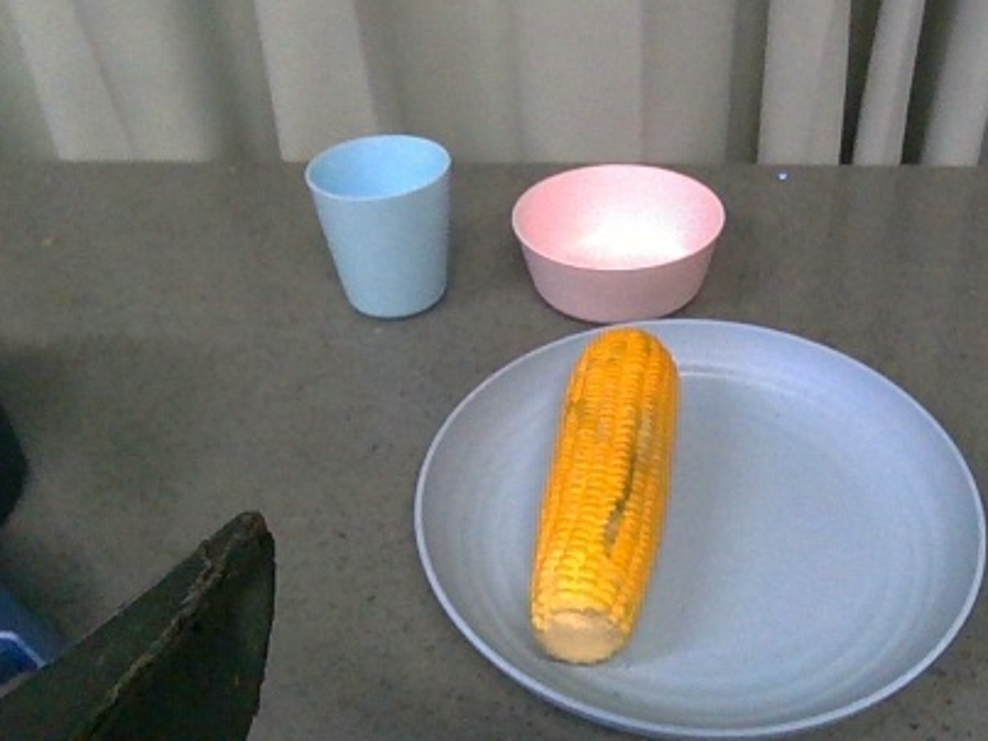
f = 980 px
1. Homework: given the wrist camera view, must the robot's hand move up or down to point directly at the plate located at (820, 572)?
Down, in its own frame.
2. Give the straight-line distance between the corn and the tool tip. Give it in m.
Around 0.269 m, I'd say.
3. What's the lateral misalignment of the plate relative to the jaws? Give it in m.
It's 0.081 m to the right.
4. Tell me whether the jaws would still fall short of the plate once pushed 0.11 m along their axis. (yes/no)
yes
